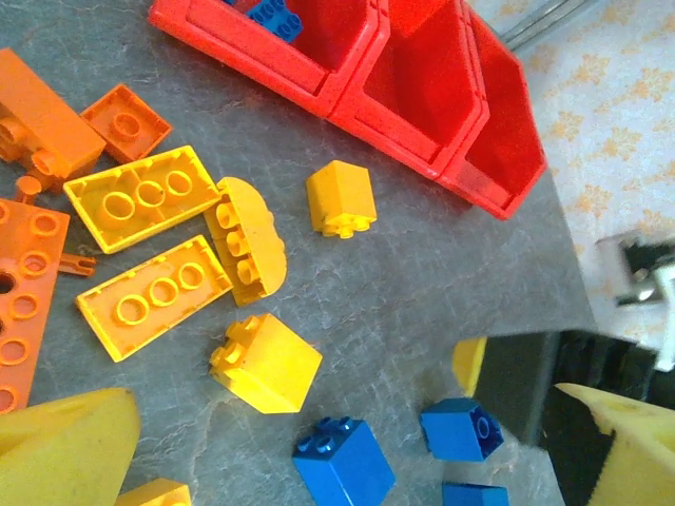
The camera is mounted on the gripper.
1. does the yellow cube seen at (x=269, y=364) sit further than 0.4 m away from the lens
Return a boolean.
False
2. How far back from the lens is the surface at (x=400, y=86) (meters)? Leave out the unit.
0.406
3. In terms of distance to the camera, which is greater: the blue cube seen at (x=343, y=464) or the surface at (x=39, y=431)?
blue cube seen at (x=343, y=464)
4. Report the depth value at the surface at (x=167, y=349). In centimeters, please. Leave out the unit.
19.5
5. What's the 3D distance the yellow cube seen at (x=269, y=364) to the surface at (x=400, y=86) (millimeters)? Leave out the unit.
318
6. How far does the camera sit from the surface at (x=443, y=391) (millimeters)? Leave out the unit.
321
